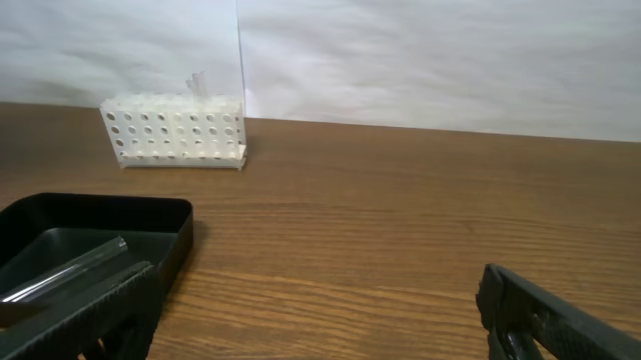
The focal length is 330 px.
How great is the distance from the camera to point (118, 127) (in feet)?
1.497

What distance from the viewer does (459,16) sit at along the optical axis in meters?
0.511

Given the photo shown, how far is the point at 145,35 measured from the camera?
58.2 cm

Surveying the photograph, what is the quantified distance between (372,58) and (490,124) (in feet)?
0.826

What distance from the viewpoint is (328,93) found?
0.605 metres

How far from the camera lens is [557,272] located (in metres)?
0.328

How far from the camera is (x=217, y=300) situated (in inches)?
11.45

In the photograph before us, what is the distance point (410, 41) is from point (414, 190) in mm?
263

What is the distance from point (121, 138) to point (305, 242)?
12.40 inches

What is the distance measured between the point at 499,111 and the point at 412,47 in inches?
7.87

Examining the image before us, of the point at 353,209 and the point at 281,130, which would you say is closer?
the point at 353,209

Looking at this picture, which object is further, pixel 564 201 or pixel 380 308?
pixel 564 201

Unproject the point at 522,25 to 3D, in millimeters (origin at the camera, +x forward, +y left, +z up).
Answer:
(507, -317, 246)

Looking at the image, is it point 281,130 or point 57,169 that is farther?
point 281,130

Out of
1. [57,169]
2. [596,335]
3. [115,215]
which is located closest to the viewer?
[596,335]

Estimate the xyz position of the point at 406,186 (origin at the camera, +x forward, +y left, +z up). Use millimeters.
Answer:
(454, -121, -5)

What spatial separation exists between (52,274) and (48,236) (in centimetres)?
7.3

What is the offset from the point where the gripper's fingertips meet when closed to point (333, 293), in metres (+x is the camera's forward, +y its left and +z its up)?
(0.201, -0.013, -0.071)

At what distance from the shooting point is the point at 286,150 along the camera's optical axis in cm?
53.4

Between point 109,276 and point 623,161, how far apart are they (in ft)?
2.430

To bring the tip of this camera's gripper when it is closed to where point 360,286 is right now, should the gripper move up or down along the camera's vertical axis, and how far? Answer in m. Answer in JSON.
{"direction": "down", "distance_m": 0.067}

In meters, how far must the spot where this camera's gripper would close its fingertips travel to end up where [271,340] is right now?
0.192

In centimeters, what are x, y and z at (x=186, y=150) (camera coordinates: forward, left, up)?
(47.0, 19.0, 4.7)

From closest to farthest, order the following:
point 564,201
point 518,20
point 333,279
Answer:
point 333,279 < point 564,201 < point 518,20

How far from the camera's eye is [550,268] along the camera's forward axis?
1.091ft

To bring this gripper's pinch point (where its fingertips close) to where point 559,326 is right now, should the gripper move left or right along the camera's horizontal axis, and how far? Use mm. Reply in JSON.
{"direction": "right", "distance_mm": 50}

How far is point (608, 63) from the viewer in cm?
52.3
